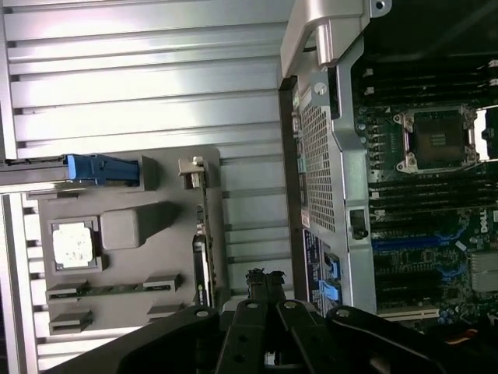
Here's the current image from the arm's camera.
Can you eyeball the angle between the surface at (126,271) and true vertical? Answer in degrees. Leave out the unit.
87

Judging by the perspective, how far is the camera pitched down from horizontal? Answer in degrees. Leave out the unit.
89

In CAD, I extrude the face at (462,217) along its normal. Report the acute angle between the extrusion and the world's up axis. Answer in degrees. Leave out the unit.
3

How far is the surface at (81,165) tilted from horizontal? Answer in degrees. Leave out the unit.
78

